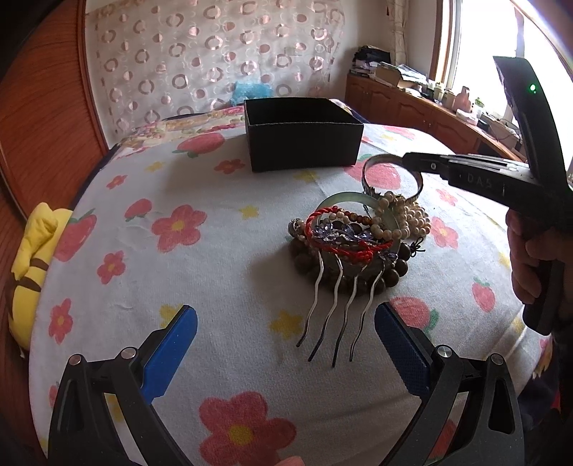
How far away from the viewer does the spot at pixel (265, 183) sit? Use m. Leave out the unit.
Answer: 0.222
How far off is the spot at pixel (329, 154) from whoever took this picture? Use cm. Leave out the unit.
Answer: 23.2
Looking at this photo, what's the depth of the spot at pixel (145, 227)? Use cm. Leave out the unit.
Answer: 18.1
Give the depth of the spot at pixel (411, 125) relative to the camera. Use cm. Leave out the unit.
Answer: 124.7
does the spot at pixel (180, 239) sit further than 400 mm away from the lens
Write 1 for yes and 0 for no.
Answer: 0
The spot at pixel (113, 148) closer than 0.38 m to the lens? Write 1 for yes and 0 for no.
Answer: 0
